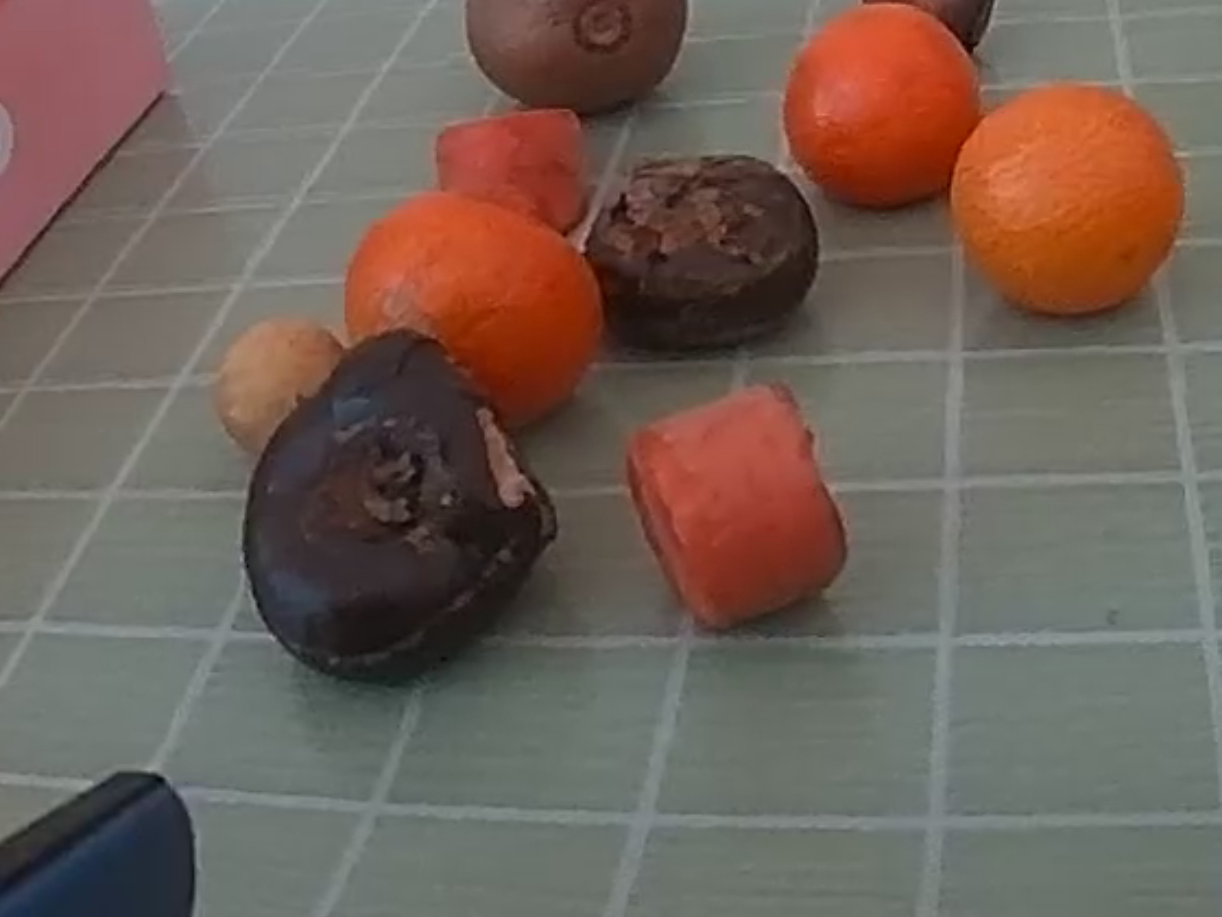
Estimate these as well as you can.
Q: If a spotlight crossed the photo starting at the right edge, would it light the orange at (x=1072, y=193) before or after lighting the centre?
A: Before
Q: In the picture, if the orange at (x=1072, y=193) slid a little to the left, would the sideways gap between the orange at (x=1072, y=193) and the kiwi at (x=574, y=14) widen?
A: No
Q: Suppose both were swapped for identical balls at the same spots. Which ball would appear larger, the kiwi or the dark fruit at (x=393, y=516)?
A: The dark fruit
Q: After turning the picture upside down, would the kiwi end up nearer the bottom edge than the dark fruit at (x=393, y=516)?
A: Yes
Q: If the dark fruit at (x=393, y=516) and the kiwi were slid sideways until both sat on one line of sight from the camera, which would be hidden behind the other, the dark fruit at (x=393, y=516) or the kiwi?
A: The kiwi
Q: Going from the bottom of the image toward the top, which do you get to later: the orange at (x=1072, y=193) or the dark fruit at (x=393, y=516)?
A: The orange
